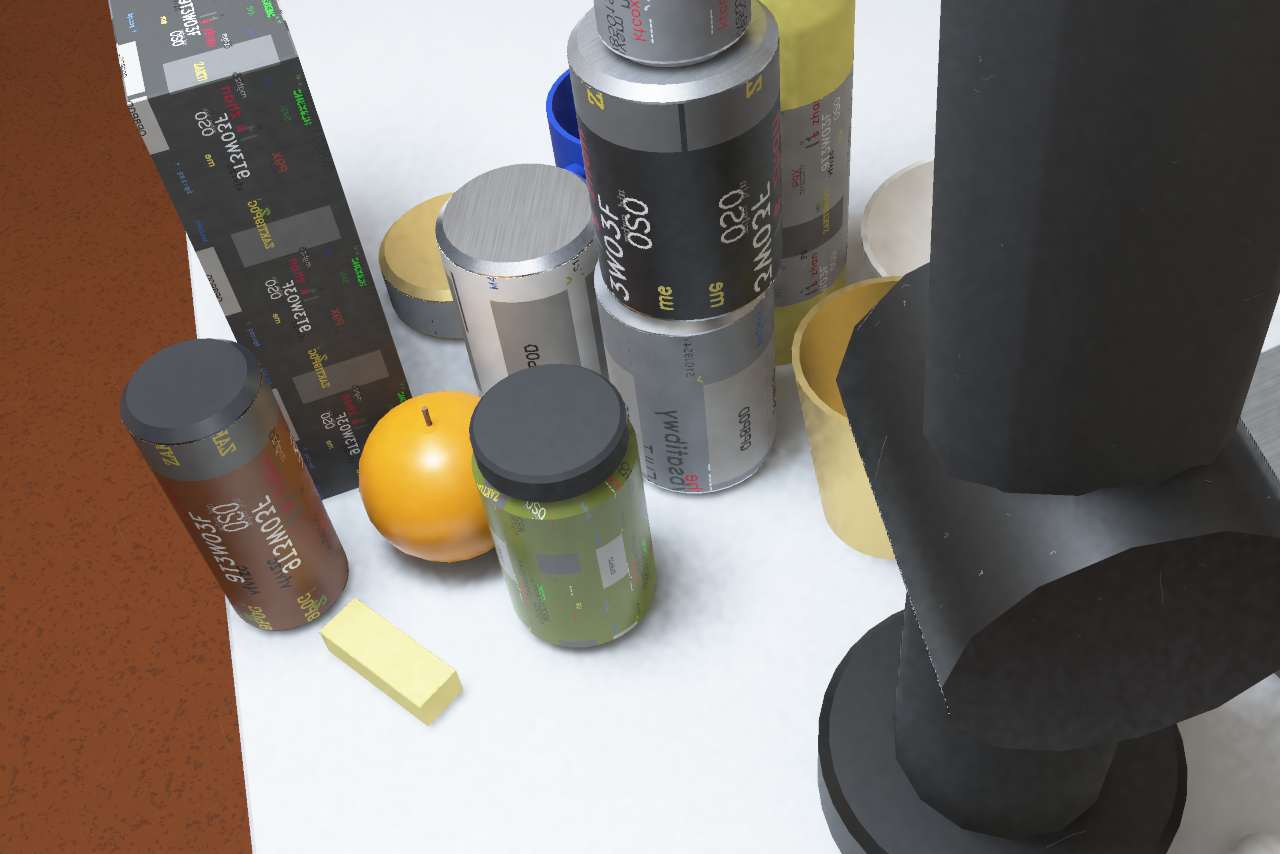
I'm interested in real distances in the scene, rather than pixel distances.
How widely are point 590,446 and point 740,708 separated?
0.433ft

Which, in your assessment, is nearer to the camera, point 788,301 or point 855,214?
point 788,301

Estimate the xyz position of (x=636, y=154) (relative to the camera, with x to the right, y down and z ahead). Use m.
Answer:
(-0.001, -0.094, 0.454)

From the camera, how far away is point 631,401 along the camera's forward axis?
0.564m

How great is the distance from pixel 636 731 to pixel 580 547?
0.278 ft

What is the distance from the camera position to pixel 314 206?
503mm

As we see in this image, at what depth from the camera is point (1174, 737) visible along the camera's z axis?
46.6 cm

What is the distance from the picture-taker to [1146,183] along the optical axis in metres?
0.234

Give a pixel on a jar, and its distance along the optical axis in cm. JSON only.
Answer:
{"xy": [565, 503], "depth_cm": 47.9}

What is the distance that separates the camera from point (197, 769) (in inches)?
52.43

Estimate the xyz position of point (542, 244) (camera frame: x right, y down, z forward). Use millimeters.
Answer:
(-41, -77, 555)

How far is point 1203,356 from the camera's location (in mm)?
271

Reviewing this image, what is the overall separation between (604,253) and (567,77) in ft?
0.621

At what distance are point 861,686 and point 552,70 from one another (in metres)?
0.488

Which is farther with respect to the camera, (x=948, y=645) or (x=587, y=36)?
(x=587, y=36)

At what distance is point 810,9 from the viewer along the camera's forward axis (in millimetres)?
506

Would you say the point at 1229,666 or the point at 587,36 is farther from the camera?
the point at 587,36

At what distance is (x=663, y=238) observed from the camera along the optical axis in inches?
18.91
